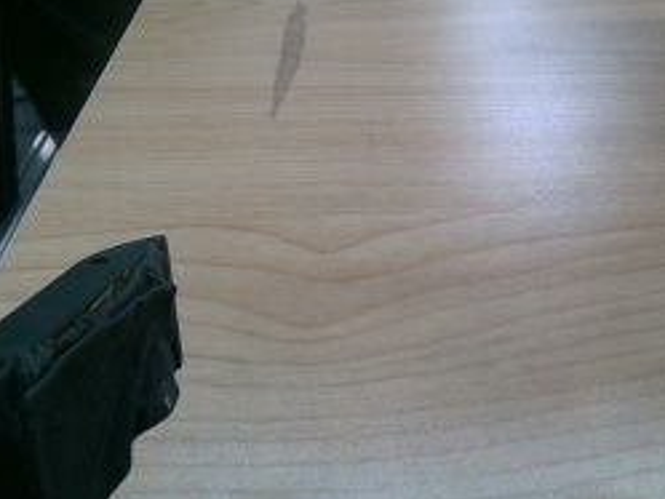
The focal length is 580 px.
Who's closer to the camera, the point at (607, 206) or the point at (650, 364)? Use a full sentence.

In the depth comparison of the point at (607, 206) and the point at (650, 364), the closer one is the point at (650, 364).

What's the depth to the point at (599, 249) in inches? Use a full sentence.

The distance from the camera to the point at (599, 249) is 6.0 inches.

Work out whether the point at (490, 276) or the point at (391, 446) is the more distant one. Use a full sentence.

Between the point at (490, 276) and the point at (391, 446), the more distant from the lens is the point at (490, 276).

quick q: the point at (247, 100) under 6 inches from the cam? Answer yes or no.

No.

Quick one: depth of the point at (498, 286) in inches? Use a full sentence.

The z-distance from the camera to the point at (498, 286) is 5.8 inches.

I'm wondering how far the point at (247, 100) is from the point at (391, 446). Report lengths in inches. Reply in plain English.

Straight-line distance, the point at (391, 446) to the point at (247, 100): 5.5 inches.

